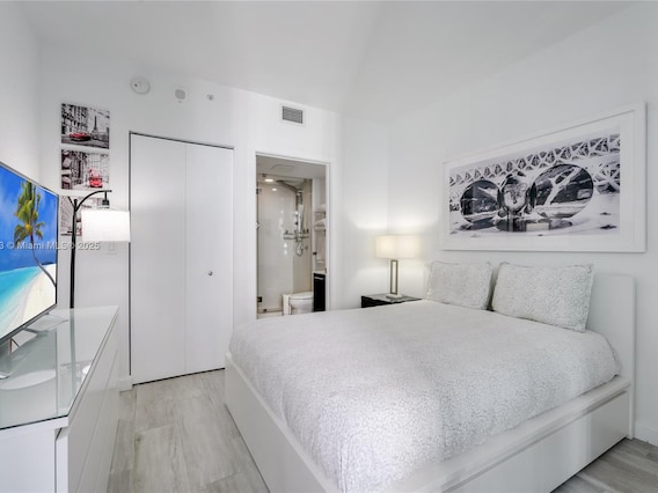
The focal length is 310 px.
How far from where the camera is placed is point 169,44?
2413 mm

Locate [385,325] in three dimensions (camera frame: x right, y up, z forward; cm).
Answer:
(36, -52, 203)

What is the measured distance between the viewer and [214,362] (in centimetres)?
301

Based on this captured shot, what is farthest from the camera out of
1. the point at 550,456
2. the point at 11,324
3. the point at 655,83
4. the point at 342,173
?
the point at 342,173

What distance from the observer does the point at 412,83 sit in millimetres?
3002

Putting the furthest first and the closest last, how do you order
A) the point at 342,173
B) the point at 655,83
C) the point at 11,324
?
the point at 342,173 > the point at 655,83 > the point at 11,324

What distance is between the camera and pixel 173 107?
2.81m

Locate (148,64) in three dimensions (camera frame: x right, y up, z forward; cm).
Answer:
(-155, 157, 265)

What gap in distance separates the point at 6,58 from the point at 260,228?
11.6 ft

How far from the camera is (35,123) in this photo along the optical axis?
2.22 meters

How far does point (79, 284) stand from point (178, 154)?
1.37m

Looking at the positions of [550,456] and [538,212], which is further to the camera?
[538,212]

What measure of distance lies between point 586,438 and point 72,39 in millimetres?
4211

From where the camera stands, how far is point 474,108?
2.96 meters

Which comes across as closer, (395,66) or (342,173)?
(395,66)

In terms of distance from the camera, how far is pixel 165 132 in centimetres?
276

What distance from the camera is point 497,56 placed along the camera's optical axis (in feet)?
8.29

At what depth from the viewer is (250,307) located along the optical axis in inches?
124

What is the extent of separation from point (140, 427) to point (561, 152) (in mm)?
3468

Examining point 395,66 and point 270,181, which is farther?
point 270,181

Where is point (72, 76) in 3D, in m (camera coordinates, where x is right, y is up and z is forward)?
(-2.05, 1.35, 2.44)

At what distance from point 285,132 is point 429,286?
2178 mm

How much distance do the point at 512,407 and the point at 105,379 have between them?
1814 millimetres
